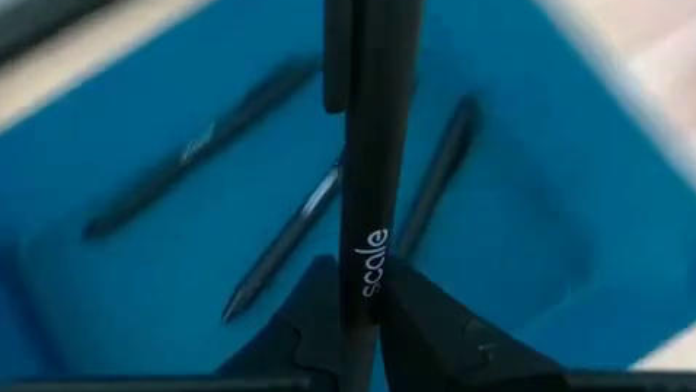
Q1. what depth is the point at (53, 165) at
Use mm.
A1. I'd say 209mm.

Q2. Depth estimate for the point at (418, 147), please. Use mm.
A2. It's about 241mm away.

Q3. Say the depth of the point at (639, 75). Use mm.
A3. The camera is 247mm from the point at (639, 75).

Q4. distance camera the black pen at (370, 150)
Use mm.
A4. Approximately 73mm.

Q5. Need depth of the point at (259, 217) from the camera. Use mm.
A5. Somewhere near 234mm.

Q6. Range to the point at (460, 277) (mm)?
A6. The camera is 229mm from the point at (460, 277).

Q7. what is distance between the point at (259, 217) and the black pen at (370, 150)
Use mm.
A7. I get 169mm.

